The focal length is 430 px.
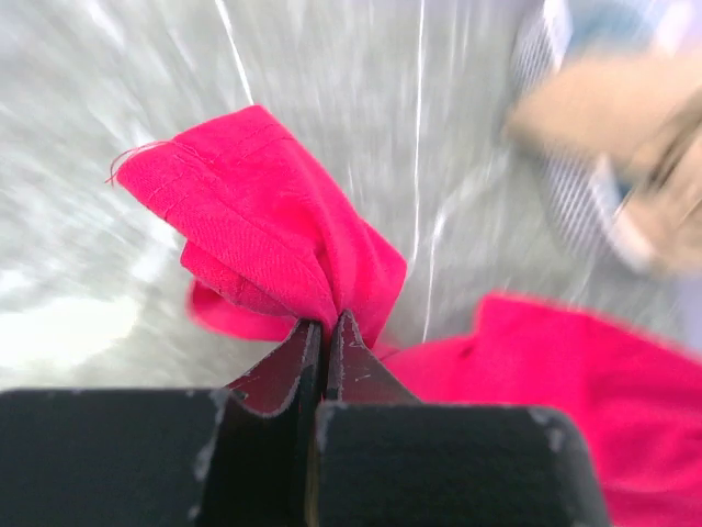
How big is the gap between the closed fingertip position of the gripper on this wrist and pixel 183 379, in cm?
23.4

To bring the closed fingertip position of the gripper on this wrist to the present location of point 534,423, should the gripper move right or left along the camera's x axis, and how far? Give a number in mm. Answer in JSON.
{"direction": "right", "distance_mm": 20}

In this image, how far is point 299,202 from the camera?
144mm

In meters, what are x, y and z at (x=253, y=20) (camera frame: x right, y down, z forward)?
(-0.093, -0.239, 0.414)

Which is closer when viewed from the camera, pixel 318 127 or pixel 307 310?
pixel 307 310

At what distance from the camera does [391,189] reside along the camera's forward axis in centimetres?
44.1

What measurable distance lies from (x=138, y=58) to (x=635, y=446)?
0.487 meters

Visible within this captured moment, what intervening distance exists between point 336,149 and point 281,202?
0.969 ft

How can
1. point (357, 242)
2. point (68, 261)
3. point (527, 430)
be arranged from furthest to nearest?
point (68, 261), point (357, 242), point (527, 430)

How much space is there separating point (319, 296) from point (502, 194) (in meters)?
0.423

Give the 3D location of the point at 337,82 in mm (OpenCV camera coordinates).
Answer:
(-12, -188, 438)

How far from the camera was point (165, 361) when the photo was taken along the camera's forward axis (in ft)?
1.090

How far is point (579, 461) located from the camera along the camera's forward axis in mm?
30

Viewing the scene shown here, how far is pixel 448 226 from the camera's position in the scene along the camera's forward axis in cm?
46.1

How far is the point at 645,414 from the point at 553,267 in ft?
0.808

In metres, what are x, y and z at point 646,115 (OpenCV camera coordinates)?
(0.271, -0.137, 0.387)

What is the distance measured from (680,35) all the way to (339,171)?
536mm

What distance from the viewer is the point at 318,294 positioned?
13.2 cm

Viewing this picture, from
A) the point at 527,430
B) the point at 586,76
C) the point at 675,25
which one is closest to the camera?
the point at 527,430

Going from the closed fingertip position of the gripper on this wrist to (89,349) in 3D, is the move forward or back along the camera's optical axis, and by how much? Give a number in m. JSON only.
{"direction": "forward", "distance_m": 0.164}

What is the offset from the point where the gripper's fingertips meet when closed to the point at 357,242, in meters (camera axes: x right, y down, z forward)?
(0.009, -0.026, 0.004)

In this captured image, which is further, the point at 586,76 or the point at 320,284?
the point at 586,76

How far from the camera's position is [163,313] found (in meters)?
0.338

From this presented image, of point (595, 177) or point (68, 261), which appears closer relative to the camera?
point (68, 261)

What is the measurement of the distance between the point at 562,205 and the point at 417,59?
9.38 inches

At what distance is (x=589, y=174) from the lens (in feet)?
1.448

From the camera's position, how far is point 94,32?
0.355 metres
